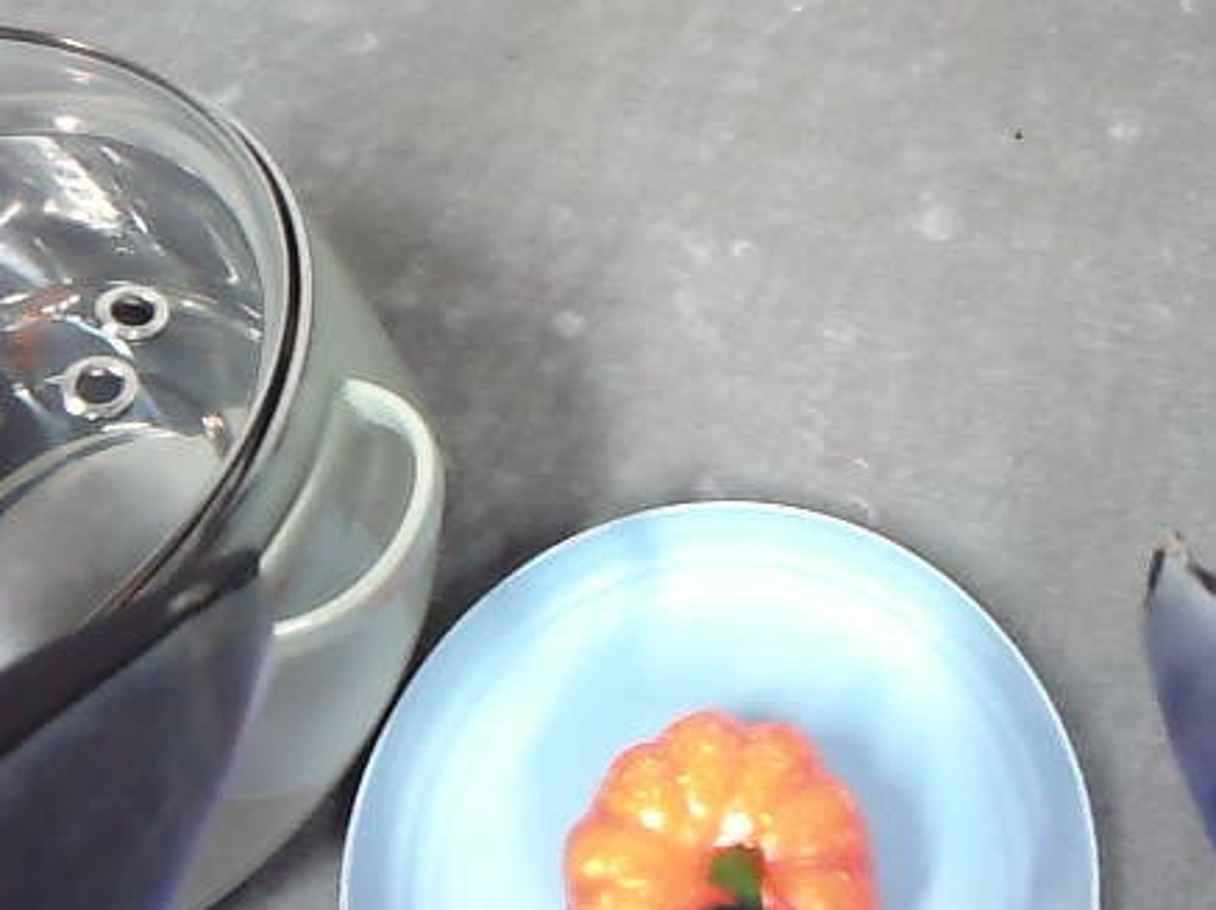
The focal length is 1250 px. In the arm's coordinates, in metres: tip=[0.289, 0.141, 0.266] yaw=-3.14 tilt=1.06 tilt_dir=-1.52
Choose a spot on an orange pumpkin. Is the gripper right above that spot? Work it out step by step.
Orange pumpkin: pixel (724, 811)
Spot straight below the gripper: below the picture
Offset right in the picture ≈ -0.008 m
Offset up in the picture ≈ 0.041 m
Picture right, in the arm's axes = (cos(yaw), sin(yaw)) = (cos(-3.14), sin(-3.14)) = (-1.000, -0.002)
Picture up, in the arm's axes = (-sin(yaw), cos(yaw)) = (0.002, -1.000)
Move = offset right × picture right + offset up × picture up = -0.008 × (-1.000, -0.002) + 0.041 × (0.002, -1.000) = (0.008, -0.041) m
Target = tip + move = (0.289, 0.141) + (0.008, -0.041) = (0.297, 0.100) m
Length of the move = √(0.008² + (-0.041)²) = 0.042 m
Lined up (within 0.02 m)? 0.042 ≥ 0.02, so no
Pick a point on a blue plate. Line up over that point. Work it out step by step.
Blue plate: pixel (755, 610)
Spot straight below the gripper: below the picture
Offset right in the picture ≈ -0.001 m
Offset up in the picture ≈ 0.118 m
Picture right, in the arm's axes = (cos(yaw), sin(yaw)) = (cos(-3.14), sin(-3.14)) = (-1.000, -0.002)
Picture up, in the arm's axes = (-sin(yaw), cos(yaw)) = (0.002, -1.000)
Move = offset right × picture right + offset up × picture up = -0.001 × (-1.000, -0.002) + 0.118 × (0.002, -1.000) = (0.001, -0.118) m
Target = tip + move = (0.289, 0.141) + (0.001, -0.118) = (0.290, 0.023) m
Length of the move = √(0.001² + (-0.118)²) = 0.118 m
Lined up already (within 0.02 m)? 0.118 ≥ 0.02, so no
